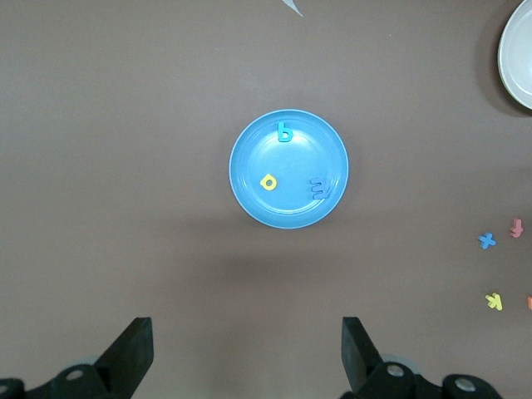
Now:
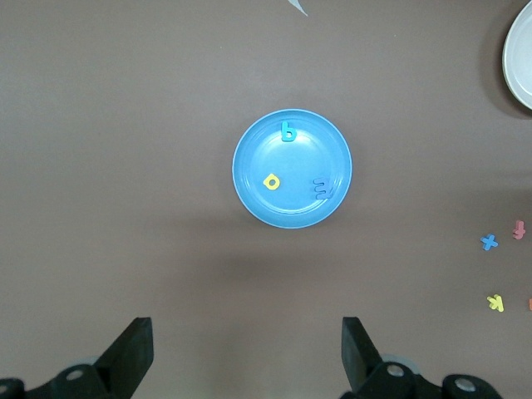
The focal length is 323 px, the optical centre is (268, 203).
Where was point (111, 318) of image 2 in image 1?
[110, 320]
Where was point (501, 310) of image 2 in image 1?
[500, 309]
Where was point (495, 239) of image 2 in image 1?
[492, 238]
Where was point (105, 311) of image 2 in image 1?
[104, 313]
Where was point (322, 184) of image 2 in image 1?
[319, 184]
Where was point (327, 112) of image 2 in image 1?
[323, 112]
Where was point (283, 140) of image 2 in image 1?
[279, 140]
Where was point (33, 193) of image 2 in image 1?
[31, 195]
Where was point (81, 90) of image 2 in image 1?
[77, 92]
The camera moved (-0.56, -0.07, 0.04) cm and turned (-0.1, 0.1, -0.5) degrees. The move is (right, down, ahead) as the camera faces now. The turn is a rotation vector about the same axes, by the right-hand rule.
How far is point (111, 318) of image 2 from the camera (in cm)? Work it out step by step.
Match in image 1: (110, 320)
Lens distortion: small
With the camera's turn undone = (110, 320) rotated by (0.1, -0.1, 0.5) degrees = (108, 318)
Parallax in x = 108 - 111 = -3 px, too small to triangulate
Estimated depth: about 60.1 cm
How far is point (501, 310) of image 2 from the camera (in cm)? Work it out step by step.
Match in image 1: (500, 309)
Lens distortion: small
With the camera's turn undone = (500, 309) rotated by (0.1, -0.1, 0.5) degrees = (498, 310)
Parallax in x = 498 - 501 = -3 px, too small to triangulate
Estimated depth: about 59.8 cm
